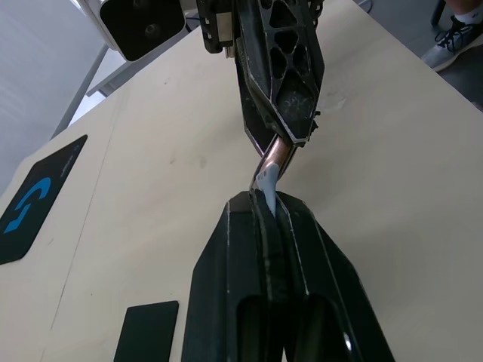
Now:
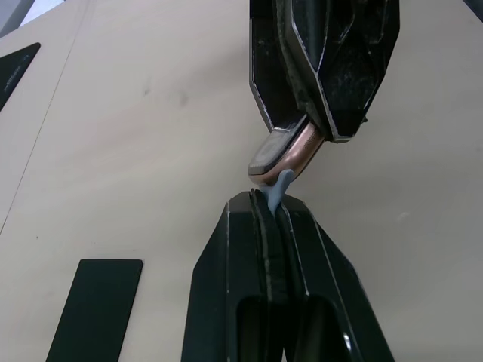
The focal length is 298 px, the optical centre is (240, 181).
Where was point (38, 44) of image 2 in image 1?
[86, 136]
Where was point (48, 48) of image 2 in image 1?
[94, 137]
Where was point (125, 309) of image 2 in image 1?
[166, 344]
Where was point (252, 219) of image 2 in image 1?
on the gripper
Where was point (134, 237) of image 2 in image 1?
[170, 282]
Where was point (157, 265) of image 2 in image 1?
hidden
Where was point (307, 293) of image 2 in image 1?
on the gripper
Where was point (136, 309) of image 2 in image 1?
[175, 343]
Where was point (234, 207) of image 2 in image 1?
on the gripper
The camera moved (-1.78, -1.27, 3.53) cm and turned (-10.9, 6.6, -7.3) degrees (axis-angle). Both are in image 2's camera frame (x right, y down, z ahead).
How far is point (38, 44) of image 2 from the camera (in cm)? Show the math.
Same point in image 1: (86, 136)
Lens distortion: small
With the camera's turn undone = (86, 136) rotated by (10.9, -6.6, 7.3) degrees = (41, 45)
Shift in x = 41 − 38 = 3 px, too small to triangulate
Depth ≈ 46.7 cm
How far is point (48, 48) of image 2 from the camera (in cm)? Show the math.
Same point in image 1: (94, 137)
Lens distortion: small
With the camera's turn undone = (94, 137) rotated by (10.9, -6.6, 7.3) degrees = (50, 48)
Shift in x = 50 − 48 = 2 px, too small to triangulate
Depth ≈ 43.9 cm
